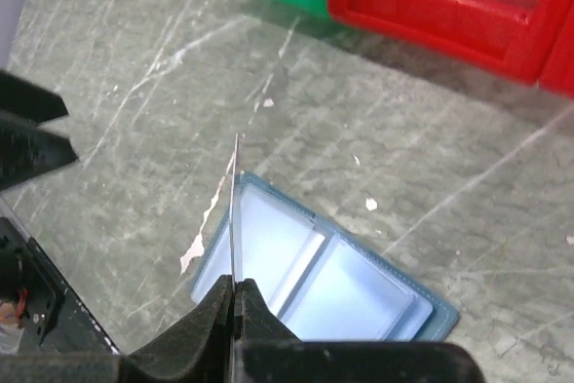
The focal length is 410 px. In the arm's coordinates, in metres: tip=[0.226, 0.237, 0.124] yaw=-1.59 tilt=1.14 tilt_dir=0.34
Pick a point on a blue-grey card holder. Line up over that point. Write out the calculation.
Blue-grey card holder: pixel (331, 288)
Spot straight below the gripper: (356, 286)
Offset right in the image ≈ -0.016 m
Offset up in the image ≈ -0.001 m
Image right, in the arm's axes = (cos(yaw), sin(yaw)) = (cos(-1.59), sin(-1.59)) = (-0.019, -1.000)
Image up, in the arm's axes = (-sin(yaw), cos(yaw)) = (1.000, -0.019)
Move = offset right · image right + offset up · image up = -0.016 · (-0.019, -1.000) + (-0.001) · (1.000, -0.019) = (-0.001, 0.016) m
New position = tip + move = (0.226, 0.237) + (-0.001, 0.016) = (0.225, 0.253) m
Distance to move = √((-0.001)² + 0.016²) = 0.016 m
Lined up to begin with (within 0.02 m)? 0.016 < 0.02, so yes
